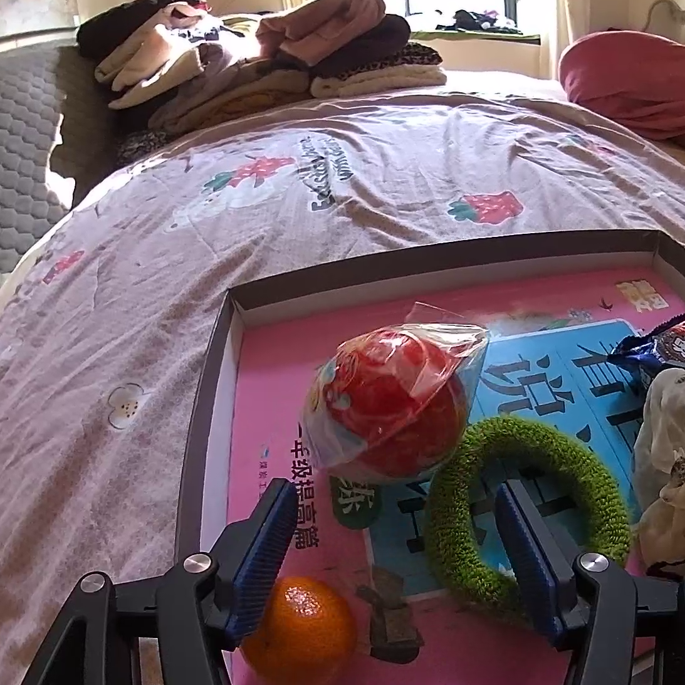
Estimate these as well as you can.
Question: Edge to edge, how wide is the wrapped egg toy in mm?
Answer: 48

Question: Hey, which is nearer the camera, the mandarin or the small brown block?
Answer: mandarin

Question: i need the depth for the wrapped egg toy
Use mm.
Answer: 106

